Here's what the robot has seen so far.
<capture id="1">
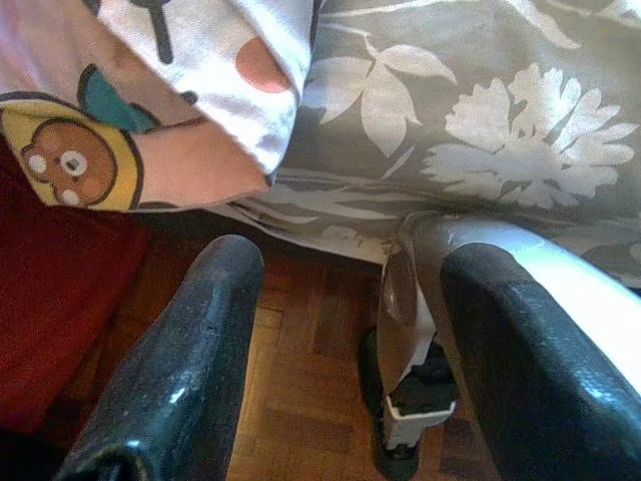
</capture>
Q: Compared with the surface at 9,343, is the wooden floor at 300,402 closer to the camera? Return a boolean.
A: false
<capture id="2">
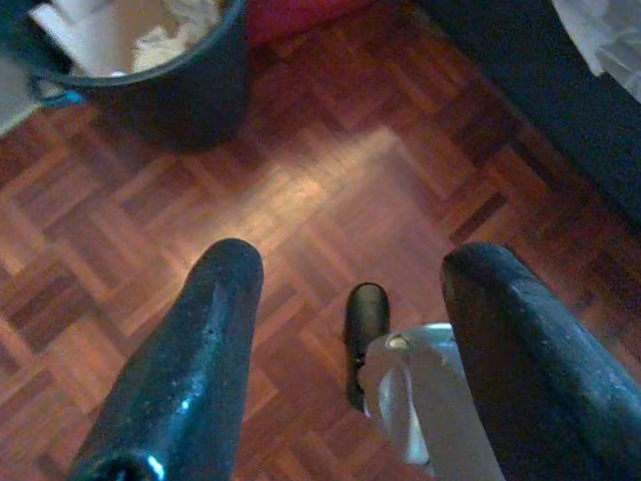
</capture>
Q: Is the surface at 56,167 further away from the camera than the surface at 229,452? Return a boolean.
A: true
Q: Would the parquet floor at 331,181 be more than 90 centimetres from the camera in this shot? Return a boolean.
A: false
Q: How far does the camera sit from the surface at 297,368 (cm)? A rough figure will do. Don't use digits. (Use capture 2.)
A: sixty-four centimetres
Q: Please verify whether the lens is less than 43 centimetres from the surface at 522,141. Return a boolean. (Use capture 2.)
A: false
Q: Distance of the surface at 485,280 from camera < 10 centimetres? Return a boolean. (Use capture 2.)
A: true
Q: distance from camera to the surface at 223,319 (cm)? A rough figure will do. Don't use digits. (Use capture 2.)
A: seven centimetres
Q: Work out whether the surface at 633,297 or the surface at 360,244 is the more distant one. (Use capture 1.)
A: the surface at 360,244
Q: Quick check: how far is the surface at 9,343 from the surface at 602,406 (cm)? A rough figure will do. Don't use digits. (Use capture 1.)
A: fifty-five centimetres
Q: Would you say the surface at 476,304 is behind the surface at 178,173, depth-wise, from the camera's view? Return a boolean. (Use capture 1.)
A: false
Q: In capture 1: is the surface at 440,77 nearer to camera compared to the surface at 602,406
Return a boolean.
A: false
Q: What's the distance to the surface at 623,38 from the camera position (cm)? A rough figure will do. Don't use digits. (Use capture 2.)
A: forty-six centimetres
